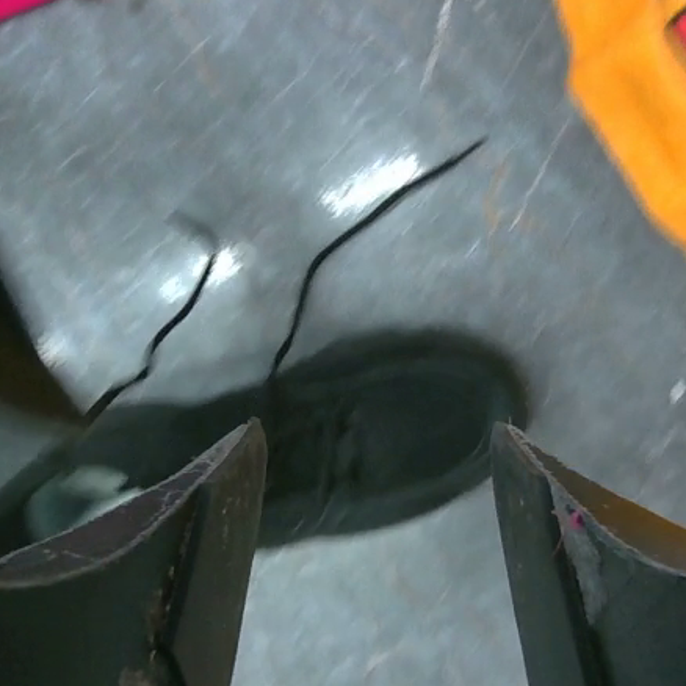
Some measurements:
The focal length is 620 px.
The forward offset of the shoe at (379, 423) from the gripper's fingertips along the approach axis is 73 millimeters.
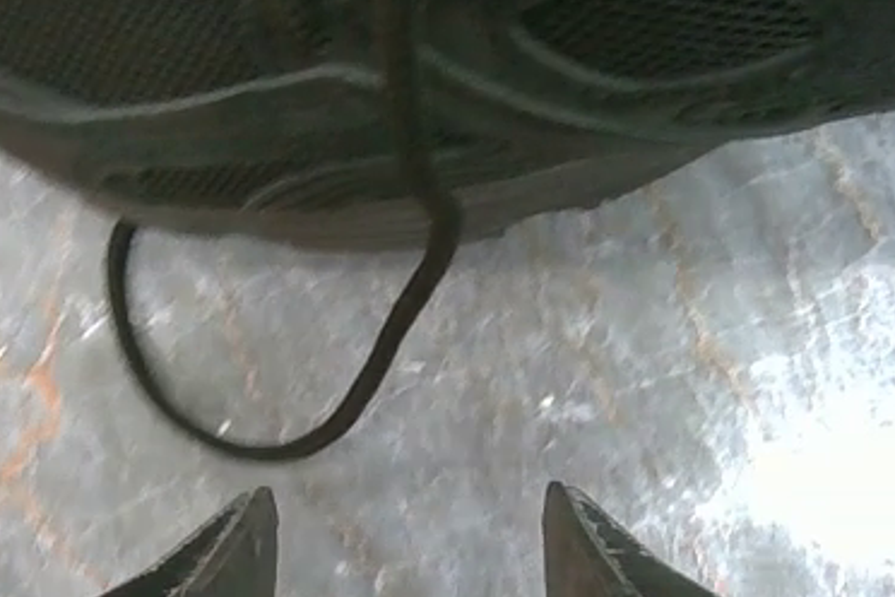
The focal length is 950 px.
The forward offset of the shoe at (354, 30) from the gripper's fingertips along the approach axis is 23 millimeters.
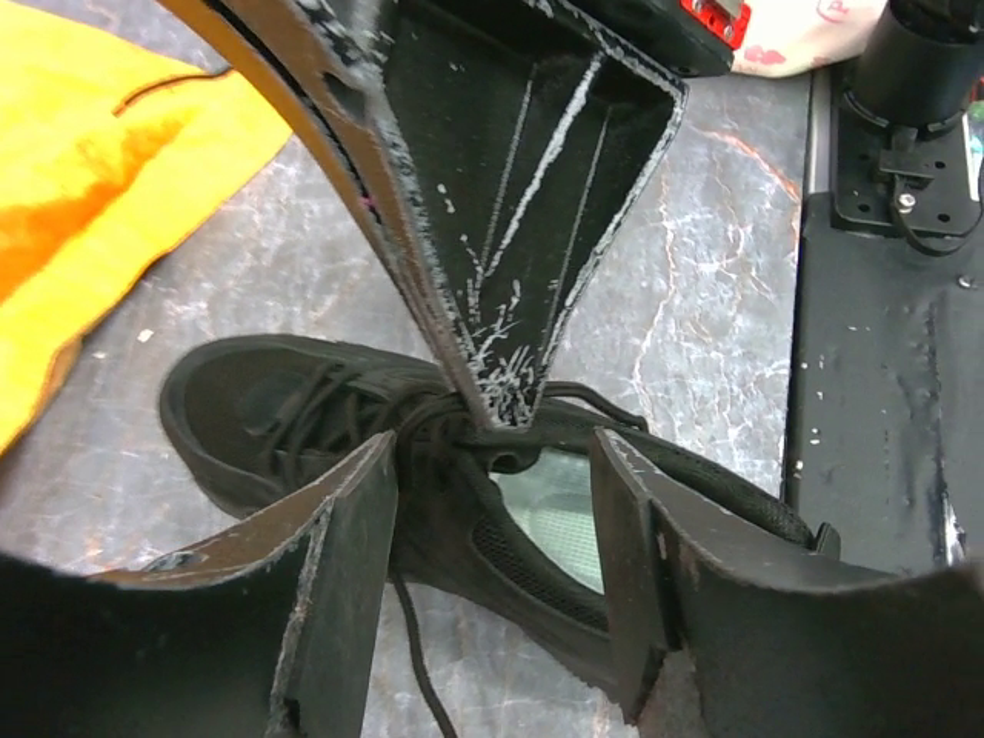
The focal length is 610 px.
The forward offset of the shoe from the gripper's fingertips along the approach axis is 54 millimeters.
